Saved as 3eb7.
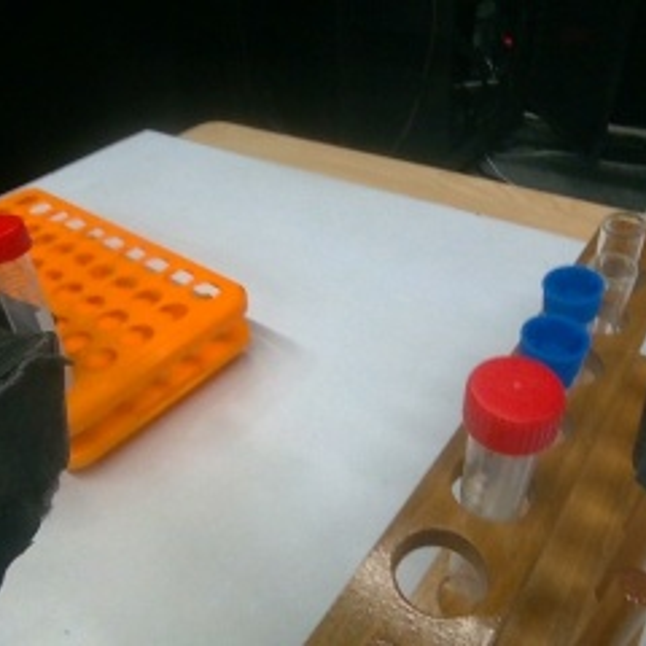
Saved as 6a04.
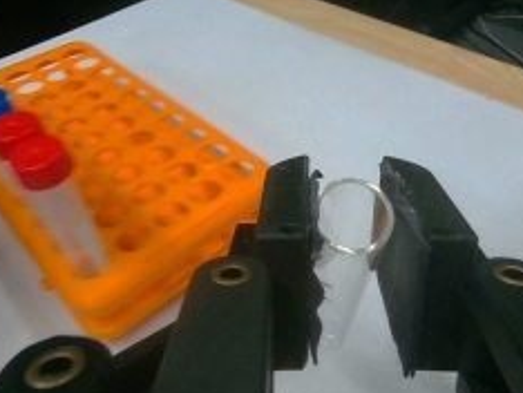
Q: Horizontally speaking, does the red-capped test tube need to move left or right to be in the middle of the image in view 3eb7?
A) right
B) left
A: B) left
